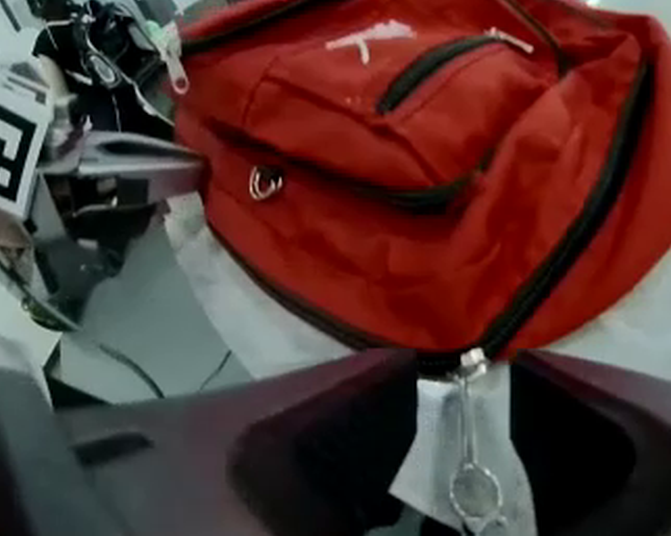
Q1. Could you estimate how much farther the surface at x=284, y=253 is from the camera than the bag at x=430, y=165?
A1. 6.3 centimetres.

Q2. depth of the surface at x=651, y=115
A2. 9.9 centimetres.

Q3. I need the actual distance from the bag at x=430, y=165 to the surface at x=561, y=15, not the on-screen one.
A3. 21.1 centimetres.

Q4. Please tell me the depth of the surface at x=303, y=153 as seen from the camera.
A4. 19.5 centimetres.

